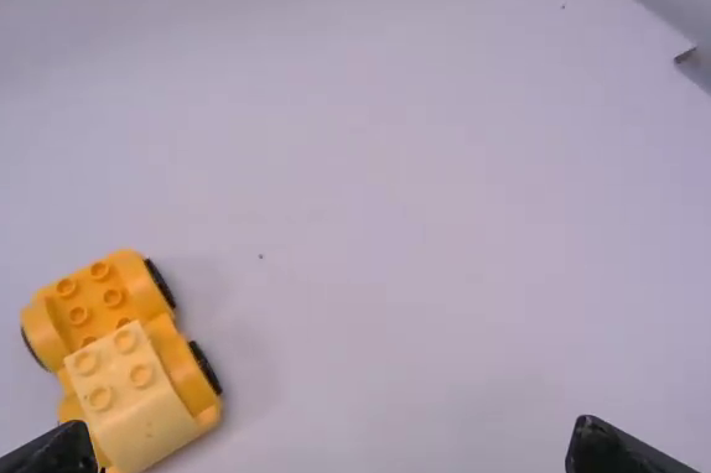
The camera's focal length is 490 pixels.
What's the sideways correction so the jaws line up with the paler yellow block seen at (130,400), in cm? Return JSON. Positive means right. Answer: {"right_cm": -7.5}
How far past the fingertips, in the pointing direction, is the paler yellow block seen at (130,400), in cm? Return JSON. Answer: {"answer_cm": 7.0}
